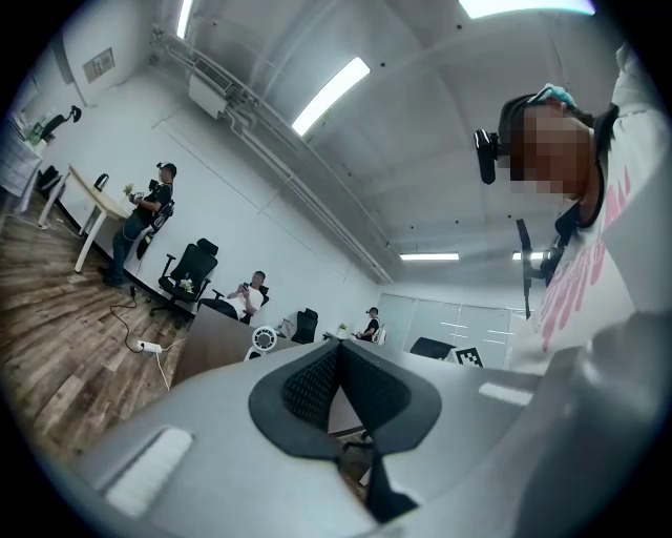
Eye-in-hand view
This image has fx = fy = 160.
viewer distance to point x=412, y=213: 3.32 m.
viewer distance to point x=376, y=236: 4.05 m.
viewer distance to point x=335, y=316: 3.73 m.
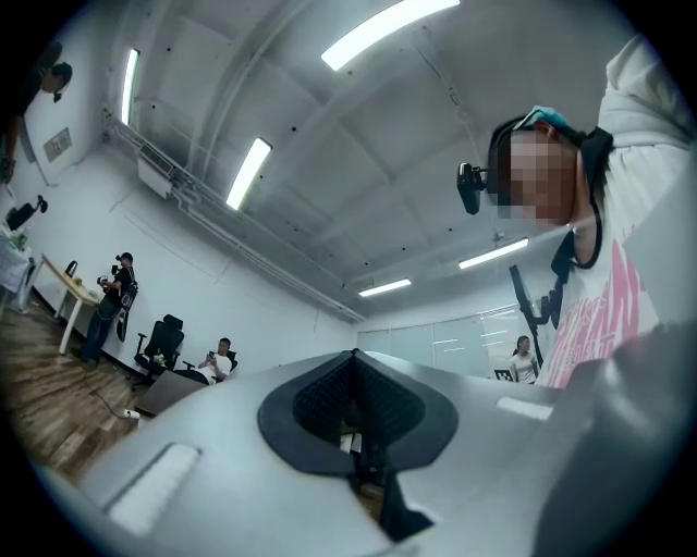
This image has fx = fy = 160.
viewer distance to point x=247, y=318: 2.85 m.
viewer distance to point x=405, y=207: 2.80 m.
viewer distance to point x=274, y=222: 3.44 m.
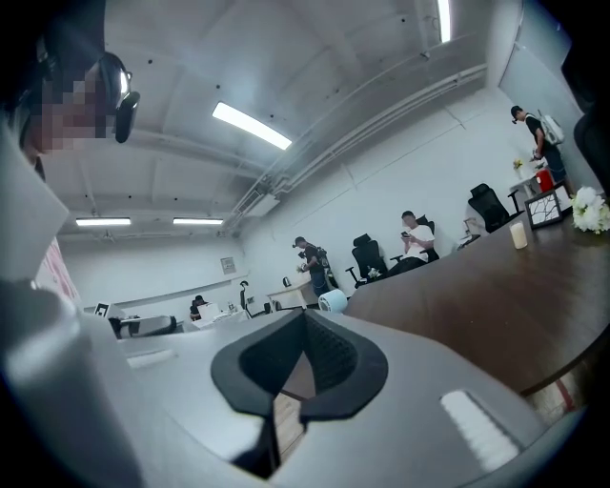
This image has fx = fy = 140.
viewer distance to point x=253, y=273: 4.80 m.
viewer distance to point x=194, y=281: 3.47 m.
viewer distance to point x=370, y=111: 2.30 m.
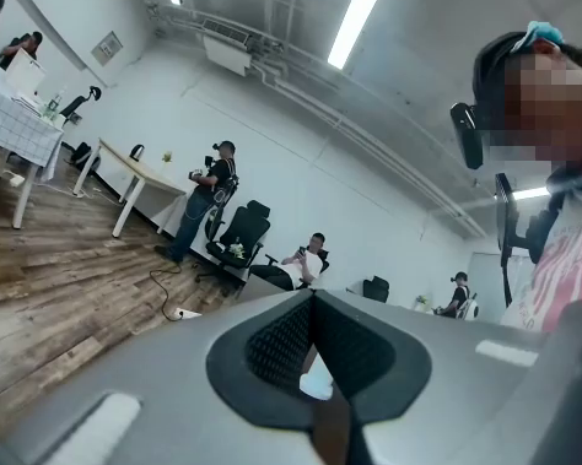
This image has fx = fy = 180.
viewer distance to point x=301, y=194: 2.77 m.
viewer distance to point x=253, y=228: 2.52 m.
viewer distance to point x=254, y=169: 2.68 m.
